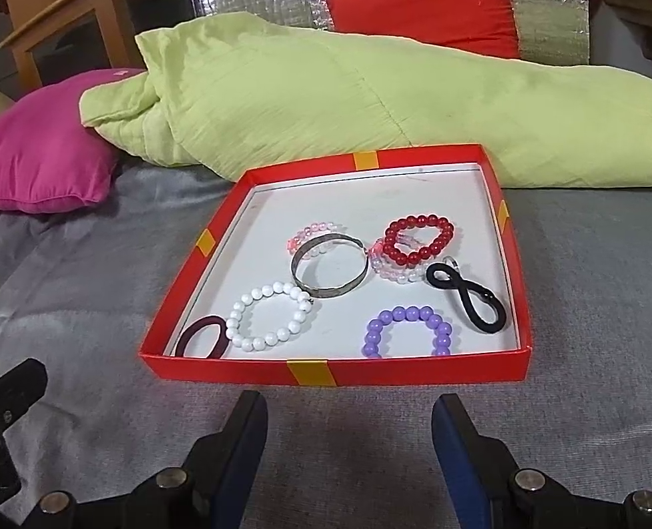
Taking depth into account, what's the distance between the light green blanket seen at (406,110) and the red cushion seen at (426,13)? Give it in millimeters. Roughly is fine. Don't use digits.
five hundred forty-two millimetres
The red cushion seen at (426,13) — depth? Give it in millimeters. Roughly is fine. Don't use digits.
seven hundred fifty-six millimetres
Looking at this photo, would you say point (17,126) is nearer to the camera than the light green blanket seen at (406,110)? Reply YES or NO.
NO
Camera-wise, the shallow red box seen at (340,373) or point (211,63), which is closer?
the shallow red box seen at (340,373)
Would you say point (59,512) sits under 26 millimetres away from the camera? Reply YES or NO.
NO
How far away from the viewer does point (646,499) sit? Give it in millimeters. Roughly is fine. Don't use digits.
fifty-six millimetres
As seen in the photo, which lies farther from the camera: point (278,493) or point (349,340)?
point (349,340)
